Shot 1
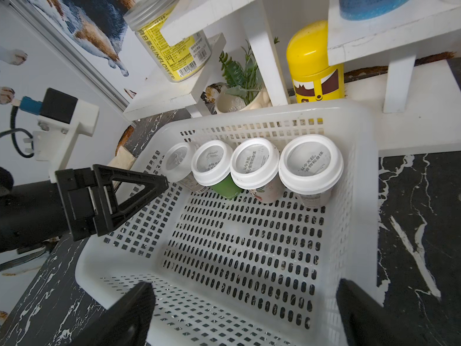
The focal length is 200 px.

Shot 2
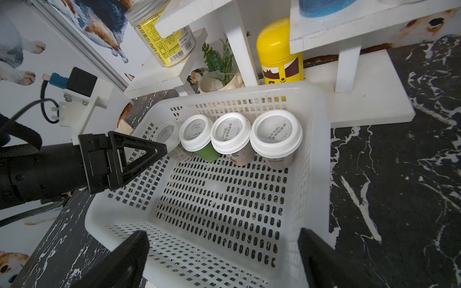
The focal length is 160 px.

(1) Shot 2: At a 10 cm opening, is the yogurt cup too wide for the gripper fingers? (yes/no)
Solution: No.
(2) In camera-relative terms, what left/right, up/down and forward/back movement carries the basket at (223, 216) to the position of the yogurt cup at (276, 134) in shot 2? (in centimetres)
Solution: Right by 7.8 cm, then up by 12.8 cm, then back by 3.9 cm.
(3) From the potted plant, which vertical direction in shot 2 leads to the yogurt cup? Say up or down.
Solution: Down.
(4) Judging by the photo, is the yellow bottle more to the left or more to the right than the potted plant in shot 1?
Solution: Right.
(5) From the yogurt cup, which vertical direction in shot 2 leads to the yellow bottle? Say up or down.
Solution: Up.
